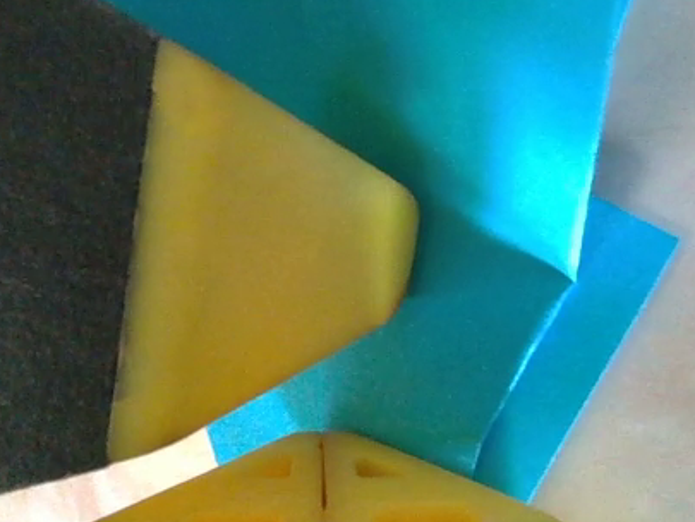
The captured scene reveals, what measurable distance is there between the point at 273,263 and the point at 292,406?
4.3 centimetres

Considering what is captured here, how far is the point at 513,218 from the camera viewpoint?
0.249ft

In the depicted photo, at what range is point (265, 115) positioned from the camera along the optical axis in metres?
0.06

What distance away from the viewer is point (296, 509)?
72mm

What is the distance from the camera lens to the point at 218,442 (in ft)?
0.36

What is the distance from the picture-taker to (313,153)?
0.06m

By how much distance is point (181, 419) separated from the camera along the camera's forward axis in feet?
0.19

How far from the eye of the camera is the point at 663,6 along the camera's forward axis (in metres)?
0.07

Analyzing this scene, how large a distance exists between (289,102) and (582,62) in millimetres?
40

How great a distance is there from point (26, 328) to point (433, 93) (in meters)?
0.05

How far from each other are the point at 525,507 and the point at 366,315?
0.085 ft

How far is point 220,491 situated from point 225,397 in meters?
0.02

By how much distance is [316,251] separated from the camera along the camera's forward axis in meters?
0.07

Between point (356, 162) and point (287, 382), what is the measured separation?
0.144 feet

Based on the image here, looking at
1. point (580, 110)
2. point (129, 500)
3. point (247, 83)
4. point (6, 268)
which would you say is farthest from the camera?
point (129, 500)

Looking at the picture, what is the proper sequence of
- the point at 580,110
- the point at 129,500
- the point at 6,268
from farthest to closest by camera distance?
the point at 129,500
the point at 580,110
the point at 6,268

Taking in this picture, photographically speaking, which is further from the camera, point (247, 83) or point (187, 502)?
point (247, 83)

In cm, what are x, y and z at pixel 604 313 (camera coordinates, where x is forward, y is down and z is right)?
(7.2, 0.5, 2.7)

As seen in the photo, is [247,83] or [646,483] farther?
[247,83]

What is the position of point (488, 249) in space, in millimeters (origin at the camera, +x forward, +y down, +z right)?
(78, -1, 16)

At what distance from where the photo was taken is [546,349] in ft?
0.25

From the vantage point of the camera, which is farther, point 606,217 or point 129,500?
point 129,500

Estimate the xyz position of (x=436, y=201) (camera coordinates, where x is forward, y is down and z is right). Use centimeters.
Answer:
(8.1, -0.7, 1.1)
